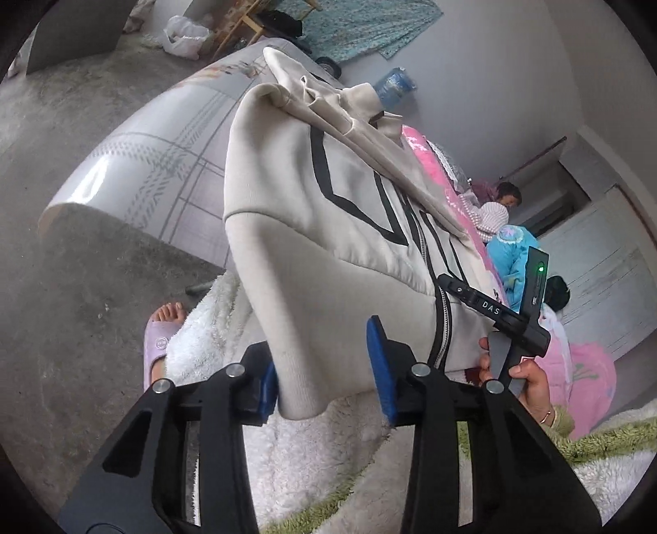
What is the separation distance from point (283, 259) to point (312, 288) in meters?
0.02

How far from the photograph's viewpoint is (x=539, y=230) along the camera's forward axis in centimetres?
289.6

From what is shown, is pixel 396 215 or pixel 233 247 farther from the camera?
pixel 396 215

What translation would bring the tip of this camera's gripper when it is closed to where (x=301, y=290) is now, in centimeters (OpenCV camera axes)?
(-1.4, -2.1, -0.5)

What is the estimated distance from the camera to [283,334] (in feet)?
0.31

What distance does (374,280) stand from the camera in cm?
17.7

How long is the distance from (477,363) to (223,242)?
14.33 inches

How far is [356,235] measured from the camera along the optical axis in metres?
0.18

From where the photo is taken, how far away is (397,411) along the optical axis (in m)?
0.06

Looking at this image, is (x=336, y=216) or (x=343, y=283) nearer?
(x=343, y=283)

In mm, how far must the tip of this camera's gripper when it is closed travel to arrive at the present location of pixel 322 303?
14

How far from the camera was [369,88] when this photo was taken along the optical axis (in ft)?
1.40

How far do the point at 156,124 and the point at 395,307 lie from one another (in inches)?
8.41

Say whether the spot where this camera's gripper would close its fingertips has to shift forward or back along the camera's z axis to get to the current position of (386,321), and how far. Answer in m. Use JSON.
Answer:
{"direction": "forward", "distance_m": 0.044}

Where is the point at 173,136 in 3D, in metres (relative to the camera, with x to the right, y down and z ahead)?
(-0.096, -0.077, 0.119)

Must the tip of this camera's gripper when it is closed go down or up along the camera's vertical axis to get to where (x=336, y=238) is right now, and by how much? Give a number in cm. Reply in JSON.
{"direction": "up", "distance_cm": 5.0}

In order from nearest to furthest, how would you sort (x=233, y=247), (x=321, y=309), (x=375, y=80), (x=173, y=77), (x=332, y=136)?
(x=233, y=247) < (x=321, y=309) < (x=332, y=136) < (x=173, y=77) < (x=375, y=80)

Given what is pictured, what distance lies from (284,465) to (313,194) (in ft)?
0.64

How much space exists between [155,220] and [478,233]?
1.04 m

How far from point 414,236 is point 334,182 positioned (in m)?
0.14

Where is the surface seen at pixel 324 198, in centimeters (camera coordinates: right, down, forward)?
(-0.4, -4.7, 18.6)

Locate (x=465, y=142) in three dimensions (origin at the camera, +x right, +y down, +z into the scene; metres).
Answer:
(1.420, -1.253, 2.161)

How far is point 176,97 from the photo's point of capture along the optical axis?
13.7cm

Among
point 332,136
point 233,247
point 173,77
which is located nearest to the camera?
point 233,247

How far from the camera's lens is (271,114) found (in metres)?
0.20

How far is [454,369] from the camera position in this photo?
0.890 feet

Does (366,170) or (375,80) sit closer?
(366,170)
